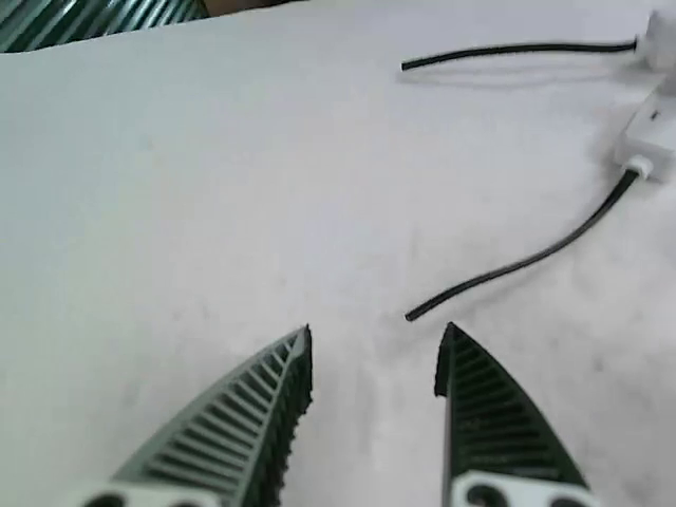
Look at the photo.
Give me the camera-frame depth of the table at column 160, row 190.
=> ~24.6cm
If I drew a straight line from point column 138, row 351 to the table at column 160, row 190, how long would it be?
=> ~8.6cm
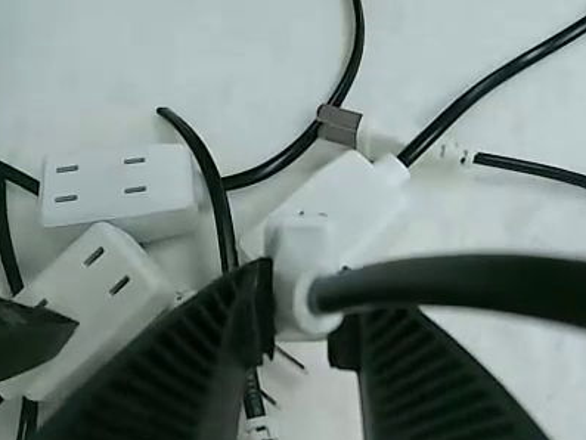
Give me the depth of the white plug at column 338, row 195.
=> ~21.3cm
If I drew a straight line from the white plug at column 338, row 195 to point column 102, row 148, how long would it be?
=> ~9.8cm
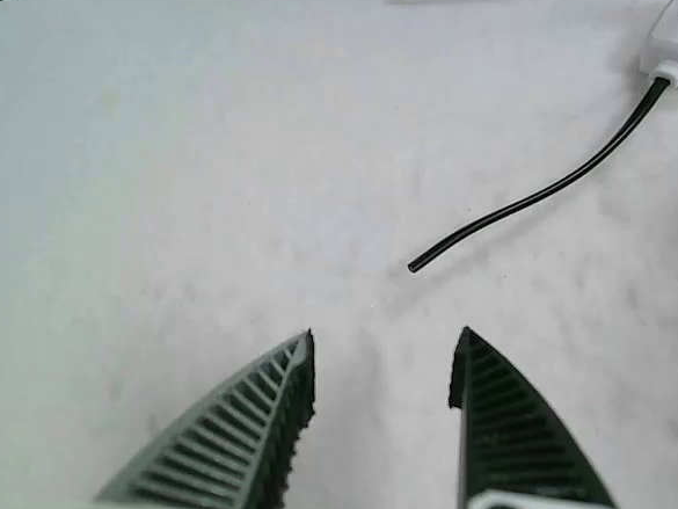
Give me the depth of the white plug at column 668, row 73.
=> ~18.4cm
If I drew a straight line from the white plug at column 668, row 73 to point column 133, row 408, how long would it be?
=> ~21.7cm
